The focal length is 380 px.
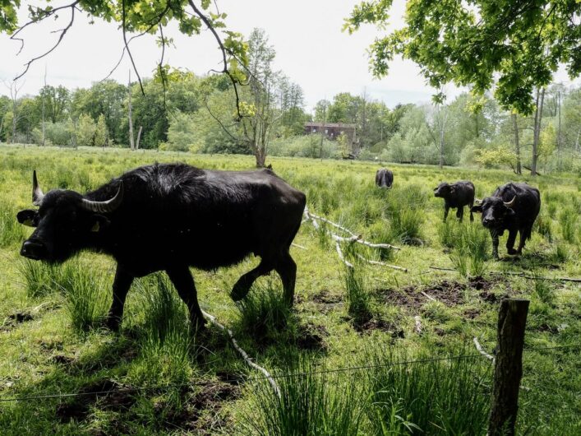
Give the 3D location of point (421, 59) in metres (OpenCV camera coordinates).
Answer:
(2.28, -2.75, 6.67)

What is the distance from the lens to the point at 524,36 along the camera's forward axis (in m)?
6.61

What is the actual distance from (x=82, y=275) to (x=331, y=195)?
832 cm

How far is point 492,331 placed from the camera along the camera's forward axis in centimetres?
442

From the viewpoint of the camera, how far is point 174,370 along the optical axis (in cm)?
333

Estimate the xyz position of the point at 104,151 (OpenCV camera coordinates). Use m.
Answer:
(-18.65, -6.64, 38.47)

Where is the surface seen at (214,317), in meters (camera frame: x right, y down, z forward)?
(-0.90, 1.19, 4.56)

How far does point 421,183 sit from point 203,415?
18058 mm

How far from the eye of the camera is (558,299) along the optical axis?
5328mm

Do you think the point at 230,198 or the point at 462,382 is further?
the point at 230,198

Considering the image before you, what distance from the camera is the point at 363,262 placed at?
646cm

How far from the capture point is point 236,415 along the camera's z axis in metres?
2.94

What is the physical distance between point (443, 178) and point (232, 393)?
74.0 ft

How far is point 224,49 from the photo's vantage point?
319 cm

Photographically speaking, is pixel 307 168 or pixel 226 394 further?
pixel 307 168

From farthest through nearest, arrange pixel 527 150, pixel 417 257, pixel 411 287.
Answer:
pixel 527 150
pixel 417 257
pixel 411 287

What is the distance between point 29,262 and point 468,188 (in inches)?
430

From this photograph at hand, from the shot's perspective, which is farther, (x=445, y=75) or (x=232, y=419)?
(x=445, y=75)

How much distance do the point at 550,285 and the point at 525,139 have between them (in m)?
56.7

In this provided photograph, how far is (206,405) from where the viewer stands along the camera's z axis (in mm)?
3133

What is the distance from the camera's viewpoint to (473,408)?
7.24 ft

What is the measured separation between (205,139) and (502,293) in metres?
57.3

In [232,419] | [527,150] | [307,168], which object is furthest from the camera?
[527,150]
